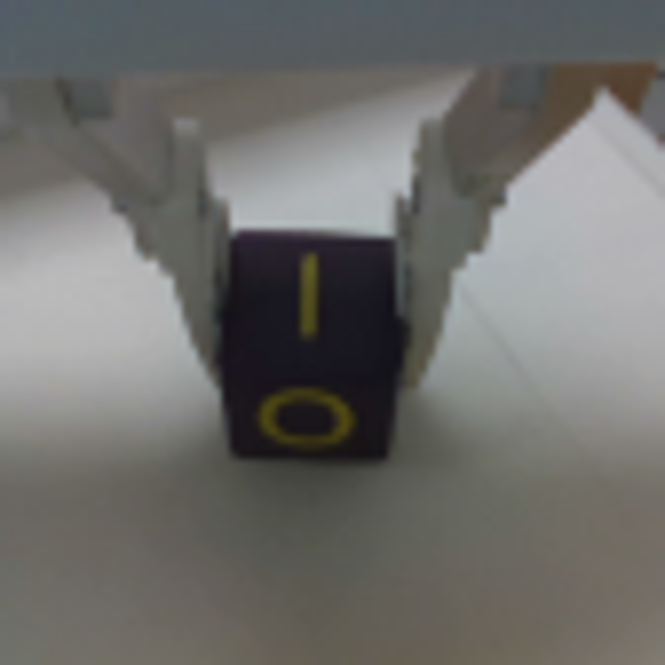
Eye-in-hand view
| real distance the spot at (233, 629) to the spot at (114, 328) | 7.7 centimetres. |
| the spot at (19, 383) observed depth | 18.8 centimetres. |
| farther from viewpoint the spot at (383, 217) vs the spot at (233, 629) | The spot at (383, 217). |
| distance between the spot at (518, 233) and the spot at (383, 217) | 3.6 centimetres. |
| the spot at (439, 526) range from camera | 17.3 centimetres. |
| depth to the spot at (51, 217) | 21.7 centimetres. |
